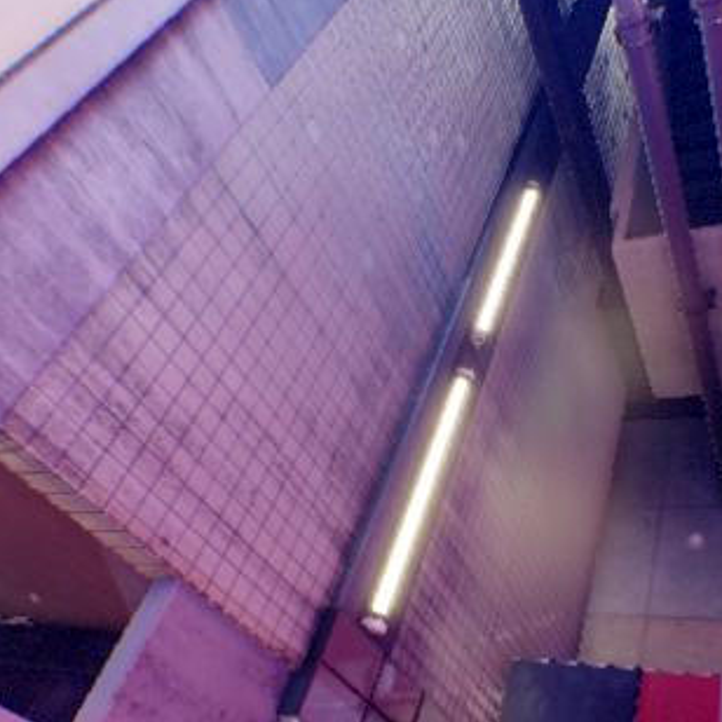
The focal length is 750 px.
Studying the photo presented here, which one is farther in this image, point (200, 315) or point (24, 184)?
point (200, 315)

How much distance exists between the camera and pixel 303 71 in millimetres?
4861

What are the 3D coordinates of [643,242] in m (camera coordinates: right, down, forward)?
(2.66, -1.08, 6.87)

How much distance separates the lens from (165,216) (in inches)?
150

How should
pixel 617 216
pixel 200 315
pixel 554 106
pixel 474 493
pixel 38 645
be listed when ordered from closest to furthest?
pixel 200 315 → pixel 38 645 → pixel 474 493 → pixel 617 216 → pixel 554 106

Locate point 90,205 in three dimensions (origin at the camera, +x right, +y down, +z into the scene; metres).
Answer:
(-1.09, -0.61, 3.48)

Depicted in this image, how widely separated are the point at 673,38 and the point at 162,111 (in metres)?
8.20

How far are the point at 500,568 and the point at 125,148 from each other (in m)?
4.51

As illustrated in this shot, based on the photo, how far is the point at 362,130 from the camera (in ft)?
17.5

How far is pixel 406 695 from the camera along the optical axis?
4787 mm

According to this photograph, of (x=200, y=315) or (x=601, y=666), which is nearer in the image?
(x=200, y=315)

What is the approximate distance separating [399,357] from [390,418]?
0.47 m

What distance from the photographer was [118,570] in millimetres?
4290

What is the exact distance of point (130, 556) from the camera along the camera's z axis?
3.62 meters

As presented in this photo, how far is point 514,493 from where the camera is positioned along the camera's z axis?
22.4 feet

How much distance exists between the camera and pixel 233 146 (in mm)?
4271

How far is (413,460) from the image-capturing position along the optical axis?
5.23 metres

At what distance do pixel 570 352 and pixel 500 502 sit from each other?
8.80ft

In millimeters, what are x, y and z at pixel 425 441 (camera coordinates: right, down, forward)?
(503, 625, 5539)

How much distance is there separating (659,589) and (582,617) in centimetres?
96

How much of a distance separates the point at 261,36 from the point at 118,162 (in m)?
1.40

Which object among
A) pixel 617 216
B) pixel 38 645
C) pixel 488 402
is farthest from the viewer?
pixel 617 216
